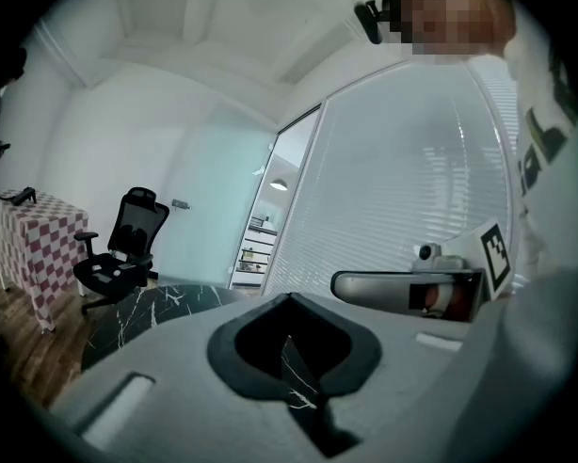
What distance separates the point at (381, 110) from the camera? In meters, please. Roughly is fine.
0.6
Is the point at (258, 256) farther from the camera than the point at (219, 173)? Yes or no?
Yes
Please report the distance between the lens and the point at (180, 148). In meters, please. Roughly is fine.
1.2
Find the real distance, not the image one, between the point at (258, 256) and the point at (180, 237). In meters, please. Roughly is fine.
1.4
Work out how far the point at (309, 117) is from the camera's viewpoint. In meters, please. Roughly is fine.
1.3
What depth would a depth sensor at the camera report for the point at (209, 205)? In meters, please. Roughly is fine.
1.5
In this picture, how far from the camera is the point at (180, 237)? In meters, please. Roughly is fine.
1.4
